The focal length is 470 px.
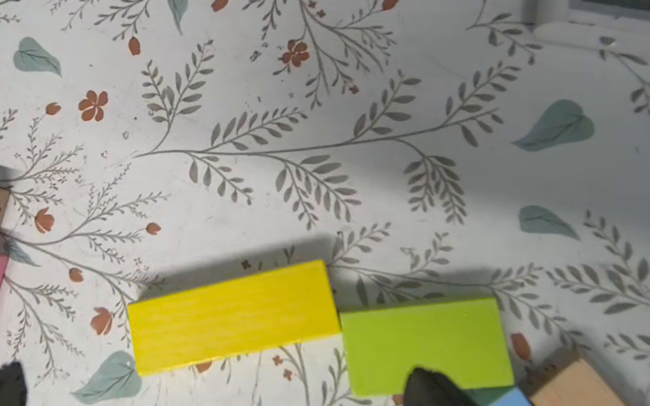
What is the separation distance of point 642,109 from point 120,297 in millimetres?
245

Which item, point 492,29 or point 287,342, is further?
point 492,29

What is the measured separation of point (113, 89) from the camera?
0.223m

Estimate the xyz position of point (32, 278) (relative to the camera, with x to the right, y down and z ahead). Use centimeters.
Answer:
(-14.7, 3.6, 21.5)

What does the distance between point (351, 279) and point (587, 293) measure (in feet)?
0.306

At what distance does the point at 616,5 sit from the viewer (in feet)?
0.711

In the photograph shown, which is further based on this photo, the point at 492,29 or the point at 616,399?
the point at 492,29

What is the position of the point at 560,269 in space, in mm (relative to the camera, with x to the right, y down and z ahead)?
(93, 23, 225)

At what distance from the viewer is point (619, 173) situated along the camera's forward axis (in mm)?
229

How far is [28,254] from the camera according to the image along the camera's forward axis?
0.215 m

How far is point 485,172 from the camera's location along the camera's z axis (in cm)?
22.7

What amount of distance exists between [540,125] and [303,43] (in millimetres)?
111

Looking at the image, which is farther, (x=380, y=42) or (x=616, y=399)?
(x=380, y=42)

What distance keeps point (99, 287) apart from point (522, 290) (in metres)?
0.188

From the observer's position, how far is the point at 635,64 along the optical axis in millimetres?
233

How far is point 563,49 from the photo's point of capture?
23.3 centimetres

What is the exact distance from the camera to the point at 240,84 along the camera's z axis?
226 mm

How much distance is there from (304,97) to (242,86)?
31 mm

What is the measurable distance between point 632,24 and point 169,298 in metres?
0.221

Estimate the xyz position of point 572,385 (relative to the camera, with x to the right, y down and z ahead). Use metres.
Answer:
(0.087, 0.060, 0.208)

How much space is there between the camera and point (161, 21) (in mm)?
226
